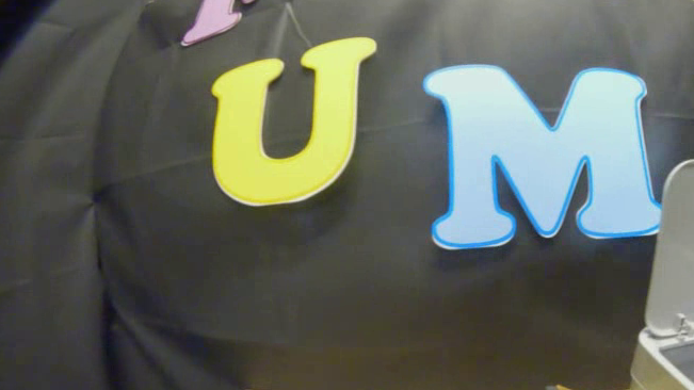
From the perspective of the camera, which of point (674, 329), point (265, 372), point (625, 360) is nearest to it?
point (674, 329)

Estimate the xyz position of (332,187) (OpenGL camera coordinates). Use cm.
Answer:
(-2.5, 1.5, -56.7)

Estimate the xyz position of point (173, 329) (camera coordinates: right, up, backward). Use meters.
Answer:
(-0.445, -0.324, -0.686)

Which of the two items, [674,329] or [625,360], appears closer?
[674,329]

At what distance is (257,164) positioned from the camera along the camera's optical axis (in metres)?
0.585

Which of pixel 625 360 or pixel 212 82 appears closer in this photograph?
pixel 625 360

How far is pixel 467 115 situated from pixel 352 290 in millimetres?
369

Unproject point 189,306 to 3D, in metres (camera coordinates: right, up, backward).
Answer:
(-0.367, -0.248, -0.662)

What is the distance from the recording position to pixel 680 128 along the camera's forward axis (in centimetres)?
37.9

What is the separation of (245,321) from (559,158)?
0.651m

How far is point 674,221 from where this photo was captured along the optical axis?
0.656 ft

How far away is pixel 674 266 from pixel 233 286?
26.98 inches

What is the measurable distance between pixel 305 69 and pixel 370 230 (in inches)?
13.96

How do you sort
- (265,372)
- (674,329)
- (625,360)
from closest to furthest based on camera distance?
(674,329)
(625,360)
(265,372)

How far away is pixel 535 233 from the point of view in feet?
1.482

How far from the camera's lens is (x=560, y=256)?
436mm

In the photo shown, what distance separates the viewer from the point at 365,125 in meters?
0.560

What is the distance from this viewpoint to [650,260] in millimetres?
376

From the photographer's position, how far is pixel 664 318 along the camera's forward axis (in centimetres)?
20.0

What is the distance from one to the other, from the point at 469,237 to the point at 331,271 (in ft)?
0.777

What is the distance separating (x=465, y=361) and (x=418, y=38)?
2.137 ft

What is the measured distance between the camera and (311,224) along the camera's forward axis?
0.573 meters

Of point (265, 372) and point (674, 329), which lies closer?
point (674, 329)
